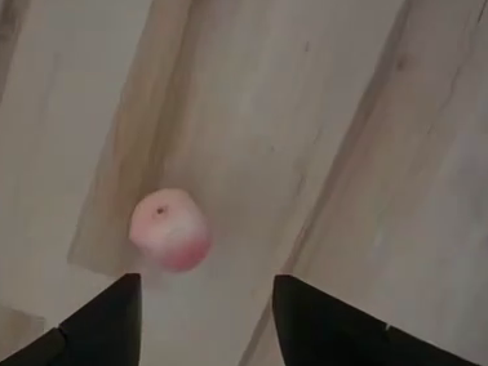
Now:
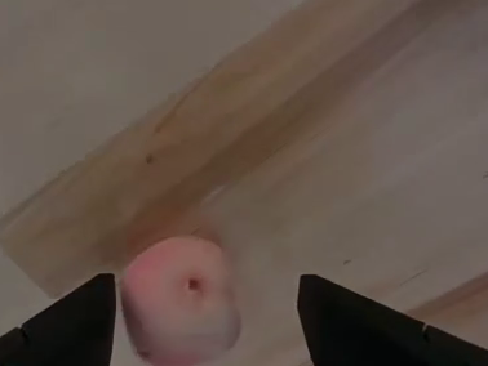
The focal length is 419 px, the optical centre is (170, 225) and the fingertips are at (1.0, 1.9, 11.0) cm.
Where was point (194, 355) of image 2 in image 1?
[192, 253]
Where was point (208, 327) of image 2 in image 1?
[186, 230]
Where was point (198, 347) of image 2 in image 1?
[189, 247]
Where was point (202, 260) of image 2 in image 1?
[164, 198]
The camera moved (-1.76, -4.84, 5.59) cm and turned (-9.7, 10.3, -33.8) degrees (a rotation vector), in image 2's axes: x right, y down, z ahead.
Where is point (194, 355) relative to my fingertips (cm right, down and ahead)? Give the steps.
In image 1: (192, 253)
Lens distortion: small
Corrected for the turn = (192, 253) rotated by (9.7, -10.3, 33.8) degrees = (122, 171)
Parallax in y = 171 - 355 = -184 px
Pixels from centre = 171 - 225 = -54 px
Depth = (focal length * move down - pixels from centre * move ahead) / parallax = (419 * (-4.84) - (-54) * 5.59) / (-184) = (-2027.96 - (-301.86)) / (-184) = -1726.1 / (-184) = 9.4 cm
Right of the camera = (x - centre x) * depth / focal length = (194 - 170) * 9.4 / 419 = 0.5 cm
Down from the camera = (y - centre y) * depth / focal length = (355 - 225) * 9.4 / 419 = 2.9 cm
Offset = (right, down, depth) - fingertips = (0.5, 2.9, 9.4) - (1.0, 1.9, 11.0) = (-0.5, 1.0, -1.6) cm
Between the fingers? yes
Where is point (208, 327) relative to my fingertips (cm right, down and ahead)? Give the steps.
In image 1: (186, 230)
Lens distortion: small
Corrected for the turn = (186, 230) rotated by (9.7, -10.3, 33.8) degrees = (129, 148)
Parallax in y = 148 - 327 = -179 px
Pixels from centre = 148 - 225 = -77 px
Depth = (focal length * move down - pixels from centre * move ahead) / parallax = (419 * (-4.84) - (-77) * 5.59) / (-179) = (-2027.96 - (-430.43)) / (-179) = -1597.53 / (-179) = 8.9 cm
Right of the camera = (x - centre x) * depth / focal length = (208 - 170) * 8.9 / 419 = 0.8 cm
Down from the camera = (y - centre y) * depth / focal length = (327 - 225) * 8.9 / 419 = 2.2 cm
Offset = (right, down, depth) - fingertips = (0.8, 2.2, 8.9) - (1.0, 1.9, 11.0) = (-0.2, 0.3, -2.1) cm
Between the fingers? yes
